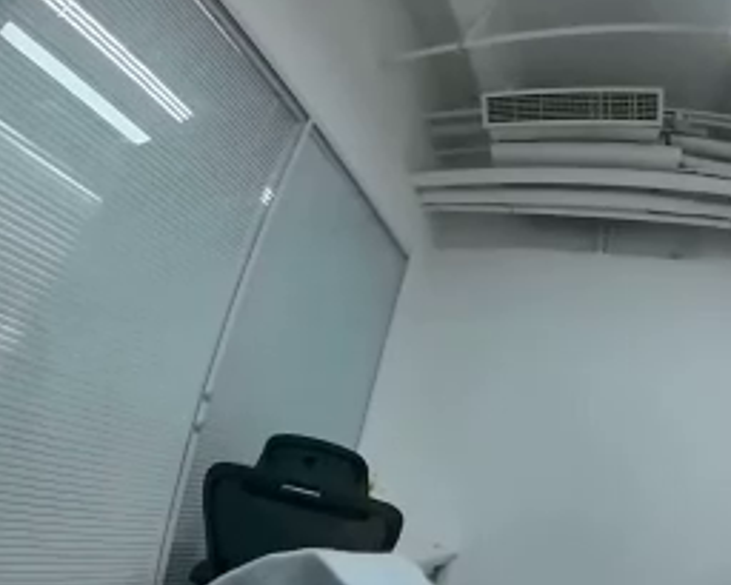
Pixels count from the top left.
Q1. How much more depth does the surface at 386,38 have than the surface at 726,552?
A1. About 0.98 m.

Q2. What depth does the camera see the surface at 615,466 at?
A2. About 1.85 m.

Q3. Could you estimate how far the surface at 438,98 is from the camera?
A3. About 2.96 m.

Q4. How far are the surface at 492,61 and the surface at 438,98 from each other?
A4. About 0.56 m.

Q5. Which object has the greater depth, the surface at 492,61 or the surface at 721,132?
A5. The surface at 492,61.

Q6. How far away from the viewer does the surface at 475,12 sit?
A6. About 2.21 m.

